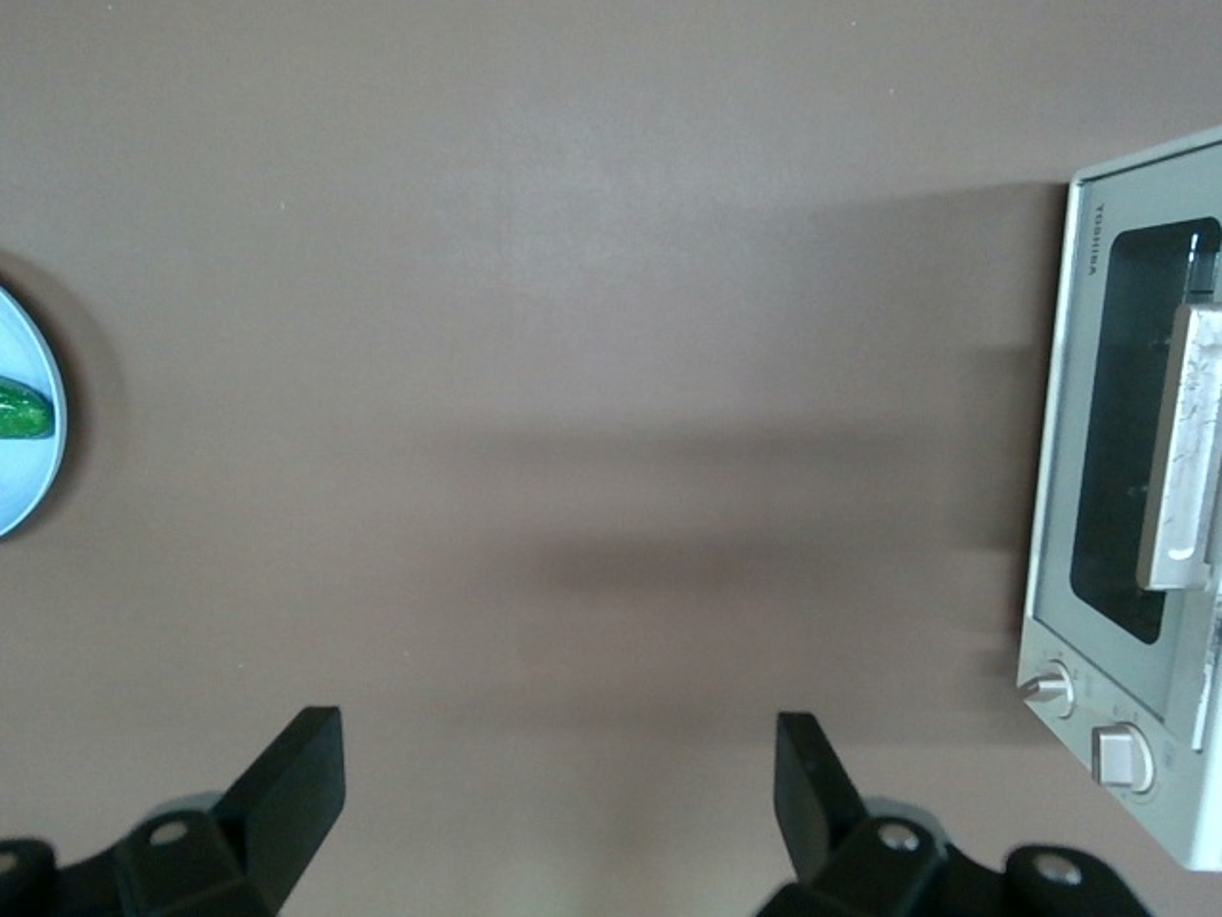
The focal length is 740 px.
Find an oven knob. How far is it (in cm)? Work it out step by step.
Position in the image: (1121, 763)
Opposite edges: (1123, 725), (1123, 788)
Span in the image = 788 - 725 = 63 px
True span ≈ 3.3 cm
Depth = focal length × true span / span in the image = 740 × 3.3 / 63 = 38.8 cm
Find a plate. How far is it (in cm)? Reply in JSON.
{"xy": [27, 459], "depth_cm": 53.5}
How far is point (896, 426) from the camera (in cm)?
52.7
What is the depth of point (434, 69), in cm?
48.7
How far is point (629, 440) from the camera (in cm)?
53.4
